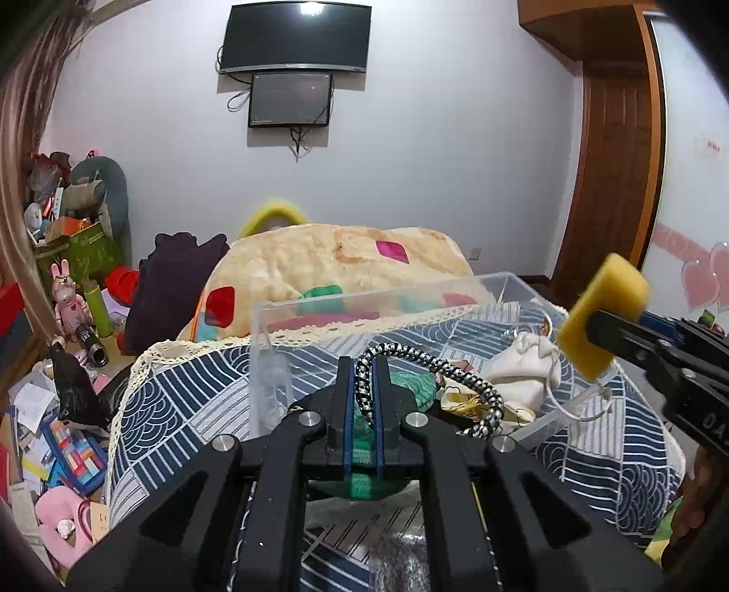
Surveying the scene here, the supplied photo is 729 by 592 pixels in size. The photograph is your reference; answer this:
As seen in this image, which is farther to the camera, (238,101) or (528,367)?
(238,101)

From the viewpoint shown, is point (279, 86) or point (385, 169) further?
point (385, 169)

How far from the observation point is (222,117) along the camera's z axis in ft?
3.482

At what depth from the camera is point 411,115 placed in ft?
4.205

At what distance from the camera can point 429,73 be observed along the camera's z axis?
1.164 metres

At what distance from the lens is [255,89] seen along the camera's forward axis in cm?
98.8

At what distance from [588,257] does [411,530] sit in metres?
2.269

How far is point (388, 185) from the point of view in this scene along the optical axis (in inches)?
57.52

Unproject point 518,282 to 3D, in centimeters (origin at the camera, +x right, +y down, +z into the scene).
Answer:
(15.8, -1.3, 25.7)

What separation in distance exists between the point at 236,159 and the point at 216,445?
1481 millimetres

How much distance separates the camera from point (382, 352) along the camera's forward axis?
0.435ft

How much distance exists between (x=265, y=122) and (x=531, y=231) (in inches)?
76.67

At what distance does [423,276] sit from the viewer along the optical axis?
2.221ft

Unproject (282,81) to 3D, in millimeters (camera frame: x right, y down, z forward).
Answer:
(-391, -1008, 1000)

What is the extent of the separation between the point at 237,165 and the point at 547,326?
57.49 inches

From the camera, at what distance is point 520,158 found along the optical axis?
60.33 inches

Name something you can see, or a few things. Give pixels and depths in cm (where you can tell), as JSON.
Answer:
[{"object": "blue patterned bed cover", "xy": [182, 401], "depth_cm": 20.6}, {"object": "white drawstring pouch", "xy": [520, 369], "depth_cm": 19.1}, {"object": "beige blanket", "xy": [319, 260], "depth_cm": 65.5}, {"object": "clear plastic bin", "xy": [283, 314]}, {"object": "sponge", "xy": [607, 289]}, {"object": "crinkled silver bag", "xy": [401, 560]}]

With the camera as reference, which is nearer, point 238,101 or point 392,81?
point 238,101
